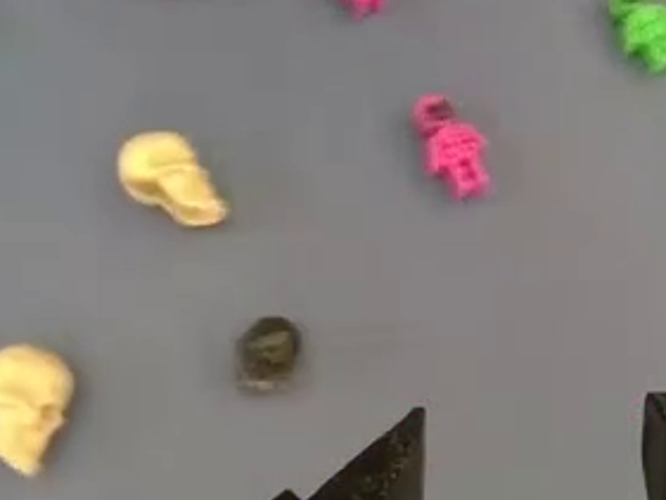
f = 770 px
Looking through the camera, the spot at pixel <385, 370> is about 9.1 in away.
The spot at pixel <77, 105> has a depth from the camera of 10.1 in.
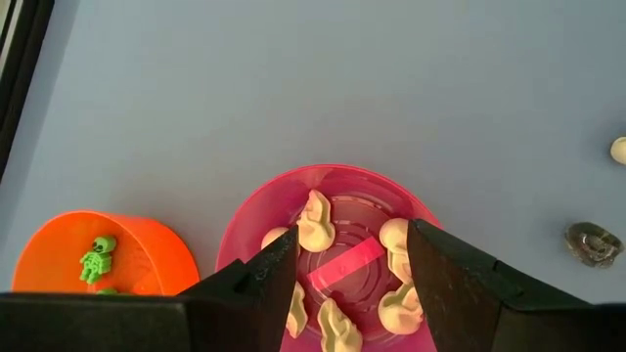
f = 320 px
Looking through the camera, the spot at pixel <421, 100> is about 7.0 in away.
The spot at pixel <292, 111> has a depth from the camera of 7.7 in.
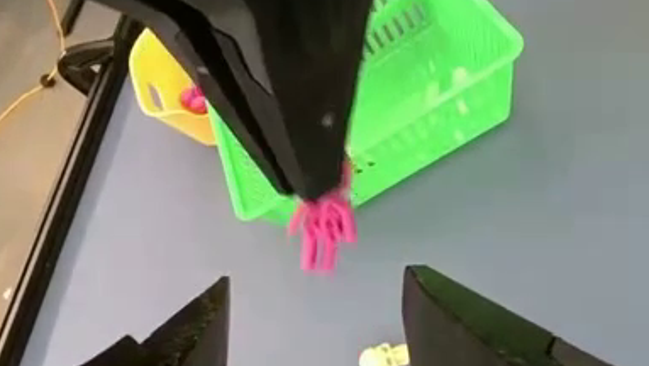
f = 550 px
Looking through the camera, the spot at pixel <182, 194> is about 15.1 in away.
The spot at pixel <105, 209> has a depth from the camera of 16.5 in.
